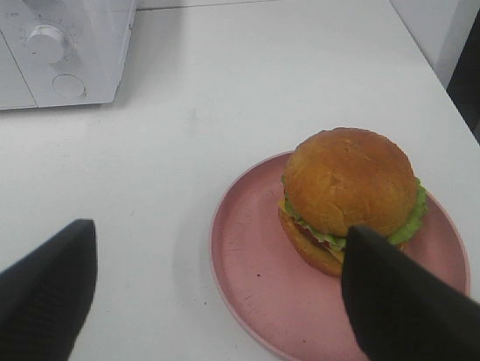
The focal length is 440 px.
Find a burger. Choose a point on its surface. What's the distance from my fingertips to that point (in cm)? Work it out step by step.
Where the fingertips would meet: at (225, 253), depth ≈ 12.0 cm
Burger: at (345, 178), depth ≈ 32.3 cm
Ahead = object depth − fingertip depth = 32.3 − 12.0 = 20.3 cm
Right of the fingertips ≈ 8.9 cm
Down from the fingertips ≈ -0.3 cm
Distance = √(ahead² + right² + down²) = √(20.3² + 8.9² + (-0.3)²) = 22.2 cm
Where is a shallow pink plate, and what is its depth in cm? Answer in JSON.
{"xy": [251, 251], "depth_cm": 39.0}
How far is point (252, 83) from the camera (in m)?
0.549
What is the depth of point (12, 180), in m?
0.474
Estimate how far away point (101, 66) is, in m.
0.485
